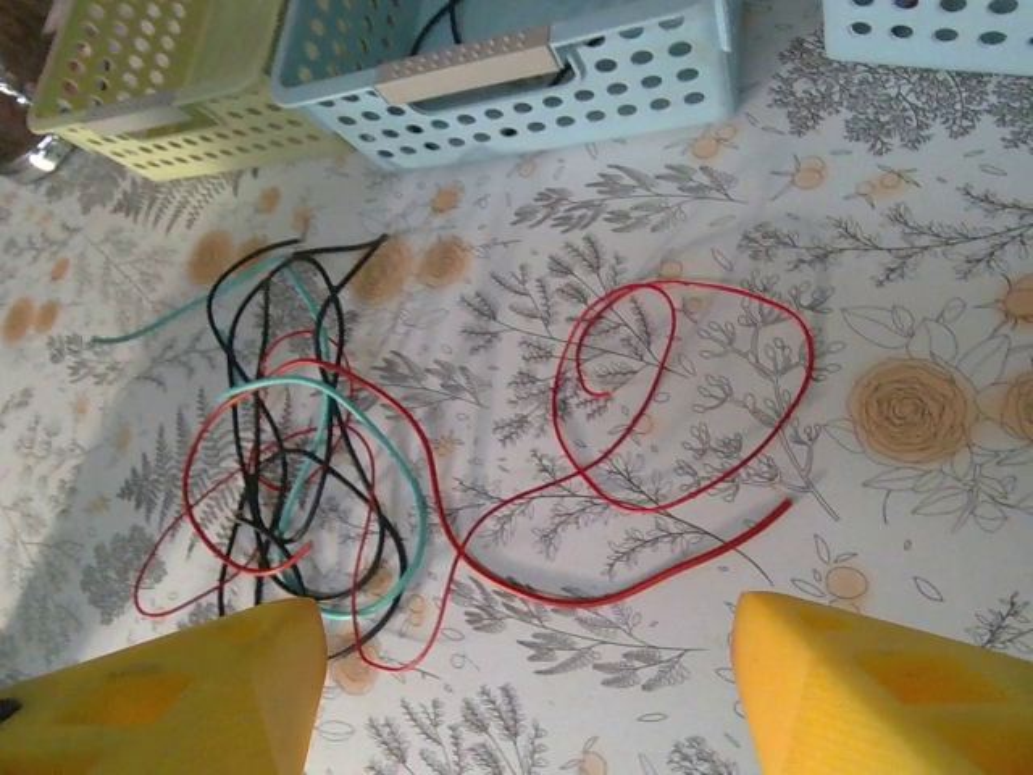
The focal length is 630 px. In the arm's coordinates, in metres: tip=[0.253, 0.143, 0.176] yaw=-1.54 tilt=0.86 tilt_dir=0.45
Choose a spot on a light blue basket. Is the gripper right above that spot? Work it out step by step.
Light blue basket: pixel (980, 36)
Going straight down, the gripper lands at: (711, 608)
Error right in the image ≈ 0.119 m
Error up in the image ≈ 0.191 m
Image right, in the arm's axes = (cos(yaw), sin(yaw)) = (cos(-1.54), sin(-1.54)) = (0.031, -1.000)
Image up, in the arm's axes = (-sin(yaw), cos(yaw)) = (1.000, 0.031)
Move = error right · image right + error up · image up = 0.119 · (0.031, -1.000) + 0.191 · (1.000, 0.031) = (0.195, -0.113) m
New position = tip + move = (0.253, 0.143) + (0.195, -0.113) = (0.448, 0.030) m
Distance to move = √(0.195² + (-0.113)²) = 0.225 m
Lined up (within 0.02 m)? 0.225 ≥ 0.02, so no
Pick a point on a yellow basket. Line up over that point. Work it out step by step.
Yellow basket: pixel (123, 108)
Going straight down, the gripper lands at: (711, 608)
Error right in the image ≈ -0.274 m
Error up in the image ≈ 0.264 m
Image right, in the arm's axes = (cos(yaw), sin(yaw)) = (cos(-1.54), sin(-1.54)) = (0.031, -1.000)
Image up, in the arm's axes = (-sin(yaw), cos(yaw)) = (1.000, 0.031)
Move = error right · image right + error up · image up = -0.274 · (0.031, -1.000) + 0.264 · (1.000, 0.031) = (0.256, 0.282) m
New position = tip + move = (0.253, 0.143) + (0.256, 0.282) = (0.509, 0.425) m
Distance to move = √(0.256² + 0.282²) = 0.381 m
Lined up before moving (within 0.02 m)? 0.381 ≥ 0.02, so no
